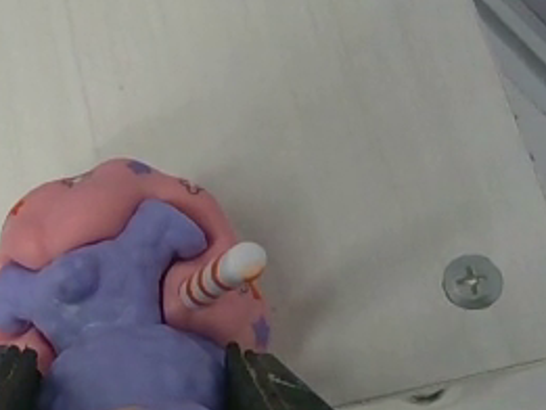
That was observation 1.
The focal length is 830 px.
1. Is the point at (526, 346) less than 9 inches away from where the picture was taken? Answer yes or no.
yes
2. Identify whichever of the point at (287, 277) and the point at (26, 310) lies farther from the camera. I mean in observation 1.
point at (287, 277)
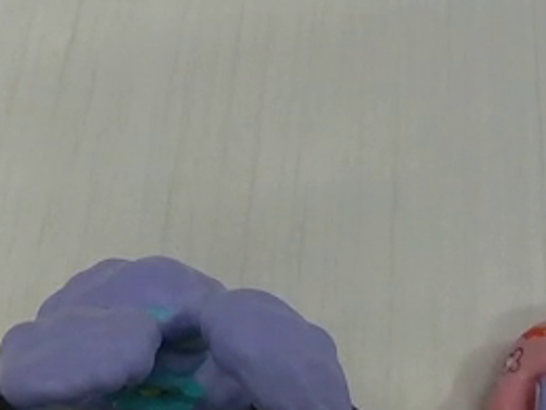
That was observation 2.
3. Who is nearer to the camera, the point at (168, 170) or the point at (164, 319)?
point at (164, 319)
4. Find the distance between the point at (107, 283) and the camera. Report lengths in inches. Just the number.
4.4
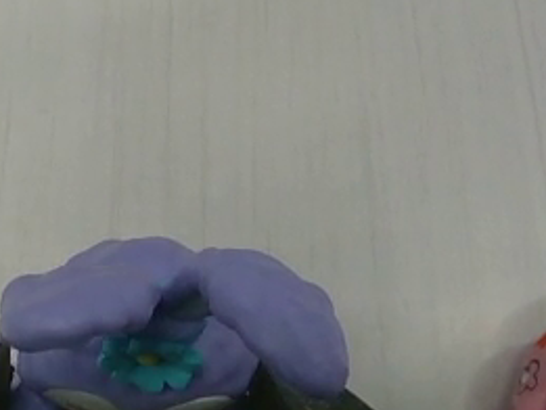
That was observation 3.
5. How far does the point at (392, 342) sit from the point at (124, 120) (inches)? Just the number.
2.9
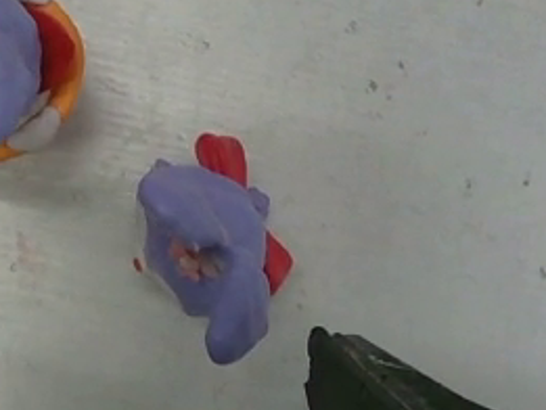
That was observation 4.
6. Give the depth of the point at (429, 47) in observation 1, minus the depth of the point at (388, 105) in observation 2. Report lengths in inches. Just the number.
-1.3
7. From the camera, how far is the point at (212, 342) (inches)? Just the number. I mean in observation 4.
5.7
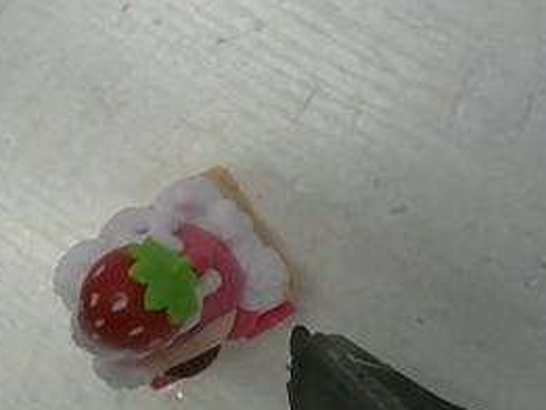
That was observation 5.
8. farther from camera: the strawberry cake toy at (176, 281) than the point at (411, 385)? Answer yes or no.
yes
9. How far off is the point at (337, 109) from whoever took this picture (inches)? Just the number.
8.5
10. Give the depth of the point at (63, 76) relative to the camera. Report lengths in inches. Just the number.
8.7
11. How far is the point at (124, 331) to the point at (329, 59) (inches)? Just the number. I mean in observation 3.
4.4
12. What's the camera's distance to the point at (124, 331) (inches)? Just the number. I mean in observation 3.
4.2
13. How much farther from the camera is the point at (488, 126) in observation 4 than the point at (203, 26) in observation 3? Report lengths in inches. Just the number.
1.9
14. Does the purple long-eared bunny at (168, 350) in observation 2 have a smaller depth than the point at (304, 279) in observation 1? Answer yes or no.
yes
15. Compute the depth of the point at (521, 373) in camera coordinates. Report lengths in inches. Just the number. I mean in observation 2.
7.6
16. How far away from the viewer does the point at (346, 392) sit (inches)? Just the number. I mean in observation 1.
7.0
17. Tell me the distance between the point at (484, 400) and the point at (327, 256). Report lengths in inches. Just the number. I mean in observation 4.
2.3
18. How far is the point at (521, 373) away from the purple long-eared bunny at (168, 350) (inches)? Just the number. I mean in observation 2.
4.3
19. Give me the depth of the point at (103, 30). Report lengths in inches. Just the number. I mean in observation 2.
8.4
